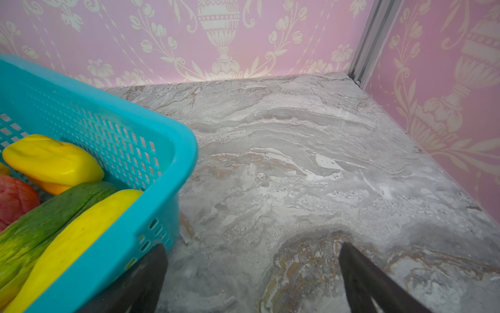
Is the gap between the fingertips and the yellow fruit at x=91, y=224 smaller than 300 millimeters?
Yes
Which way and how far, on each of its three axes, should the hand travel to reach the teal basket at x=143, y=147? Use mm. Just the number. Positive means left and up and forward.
[89, 28, 68]
